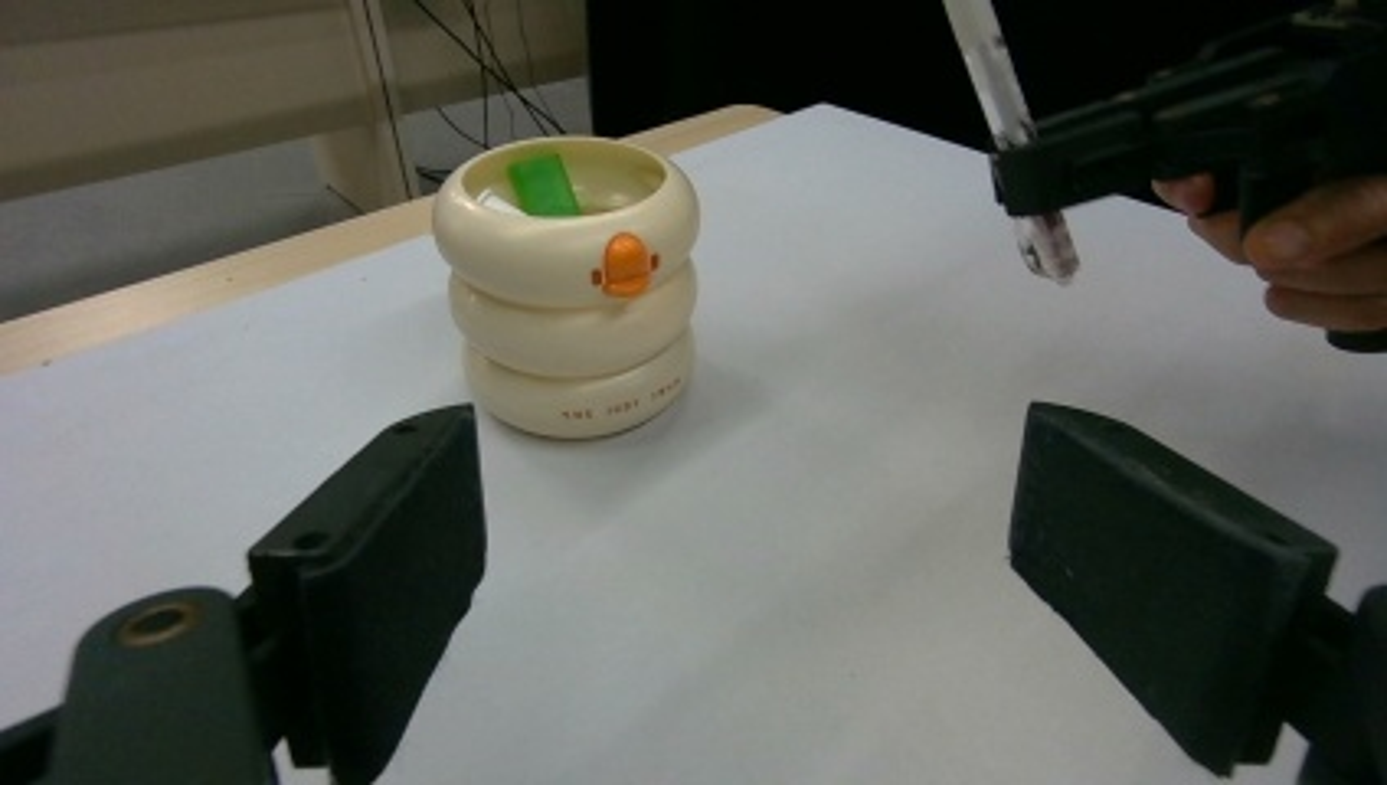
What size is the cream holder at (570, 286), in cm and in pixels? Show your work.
Actual size ~ 12.7 cm
Opposite edges: (565, 139), (565, 436)
Size in the image = 436 - 139 = 297 px
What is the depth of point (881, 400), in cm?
32.5
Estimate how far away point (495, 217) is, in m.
0.241
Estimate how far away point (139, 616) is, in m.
0.063
